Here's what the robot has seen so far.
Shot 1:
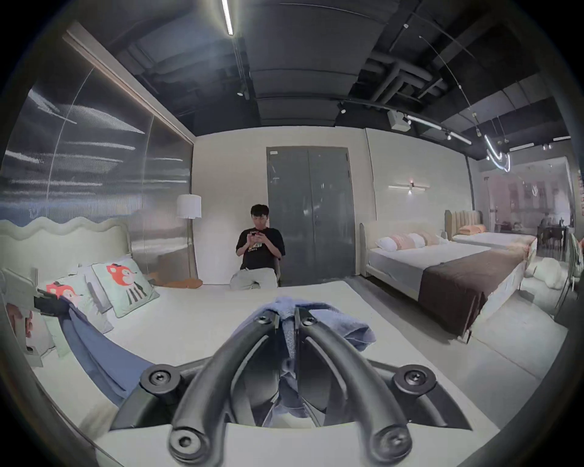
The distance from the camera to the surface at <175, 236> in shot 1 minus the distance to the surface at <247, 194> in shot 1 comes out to -0.57 m.
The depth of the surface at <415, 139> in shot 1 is 2.83 m.
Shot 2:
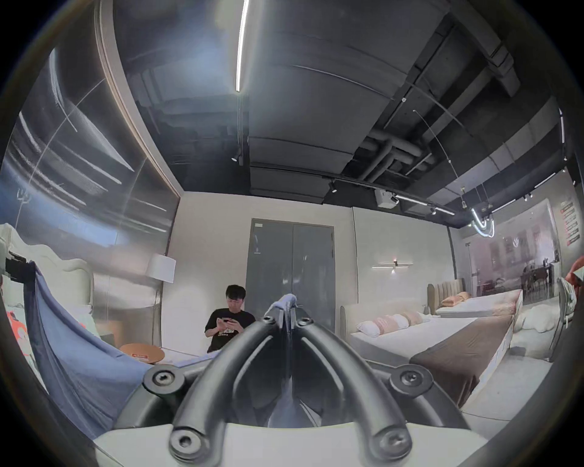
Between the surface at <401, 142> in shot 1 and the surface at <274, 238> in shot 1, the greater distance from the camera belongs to the surface at <401, 142> in shot 1.
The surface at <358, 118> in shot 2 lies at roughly 1.42 m from the camera.
